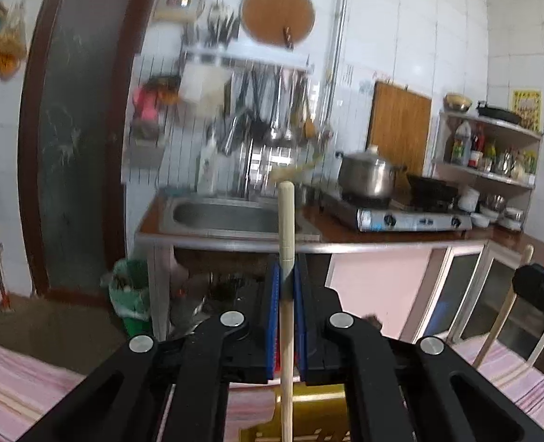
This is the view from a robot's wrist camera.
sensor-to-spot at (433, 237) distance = 1.1m
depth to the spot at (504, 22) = 1.3m
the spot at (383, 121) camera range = 1.4m
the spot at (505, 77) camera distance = 1.4m
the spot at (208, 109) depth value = 1.1m
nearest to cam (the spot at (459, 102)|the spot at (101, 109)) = The spot at (101, 109)
